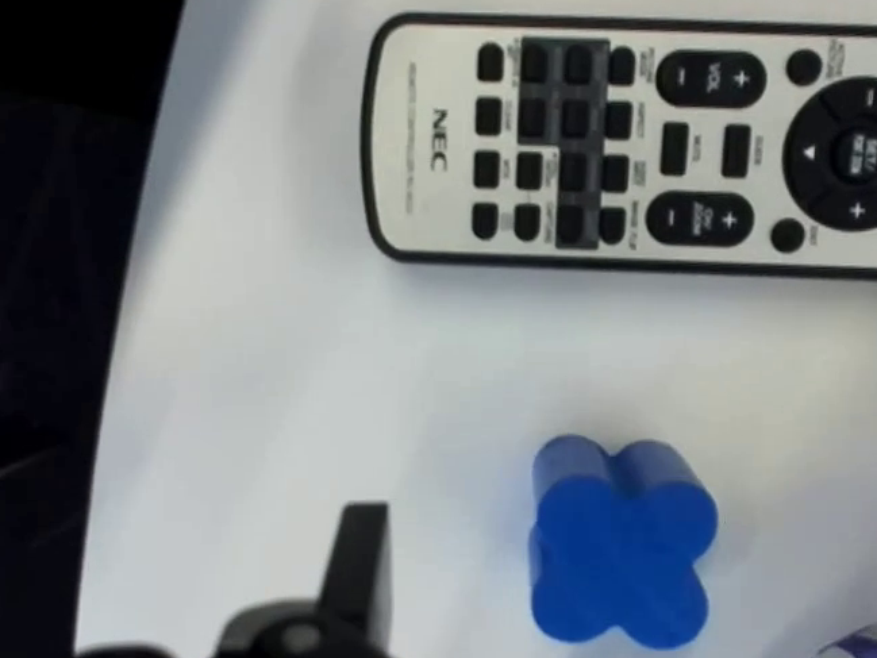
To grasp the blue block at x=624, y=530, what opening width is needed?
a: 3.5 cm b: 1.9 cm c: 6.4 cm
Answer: a
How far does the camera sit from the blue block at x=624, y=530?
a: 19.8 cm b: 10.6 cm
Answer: a
